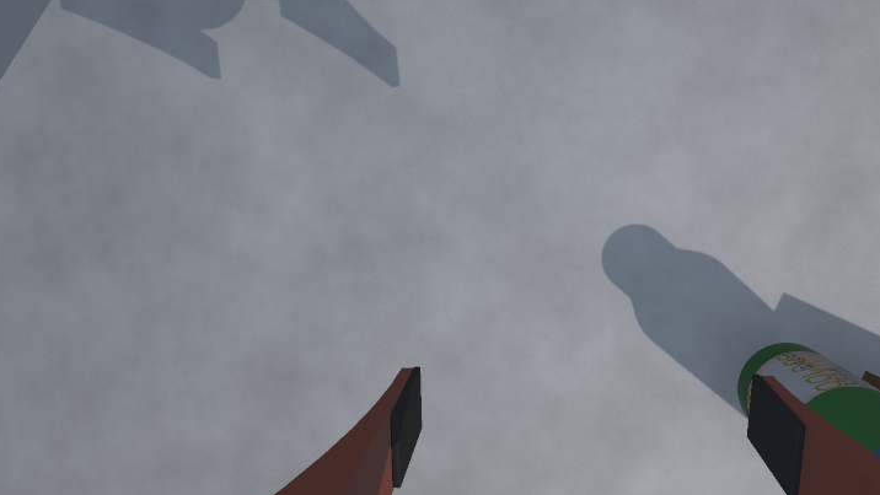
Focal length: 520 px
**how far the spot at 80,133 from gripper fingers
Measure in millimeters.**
334 mm

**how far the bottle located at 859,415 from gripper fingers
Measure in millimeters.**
127 mm

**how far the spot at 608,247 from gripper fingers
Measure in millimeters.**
156 mm

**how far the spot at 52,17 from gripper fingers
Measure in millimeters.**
370 mm

